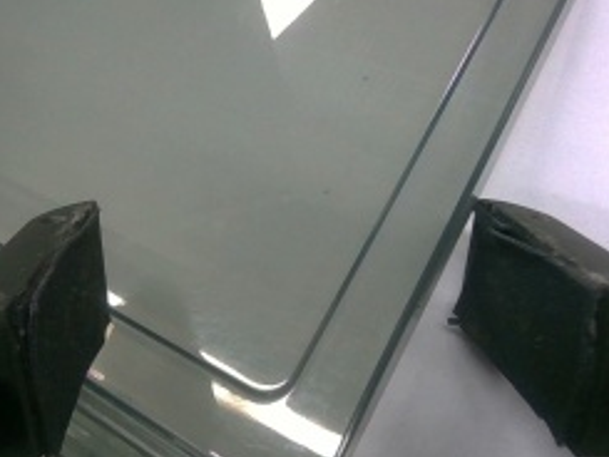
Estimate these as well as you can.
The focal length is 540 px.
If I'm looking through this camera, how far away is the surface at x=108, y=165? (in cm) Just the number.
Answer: 13.9
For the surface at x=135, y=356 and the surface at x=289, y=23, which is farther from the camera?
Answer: surface at x=289, y=23
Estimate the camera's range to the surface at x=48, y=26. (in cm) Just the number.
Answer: 16.3
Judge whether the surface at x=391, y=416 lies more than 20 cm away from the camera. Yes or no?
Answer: No
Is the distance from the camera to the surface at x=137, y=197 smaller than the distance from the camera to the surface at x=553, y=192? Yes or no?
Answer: No
